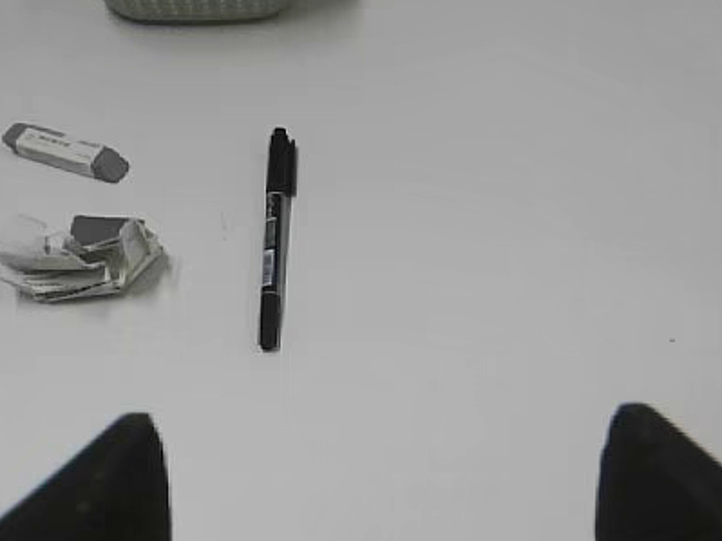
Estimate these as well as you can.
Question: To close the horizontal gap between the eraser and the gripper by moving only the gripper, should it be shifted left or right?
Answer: left

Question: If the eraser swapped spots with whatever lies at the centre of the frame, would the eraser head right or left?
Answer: right

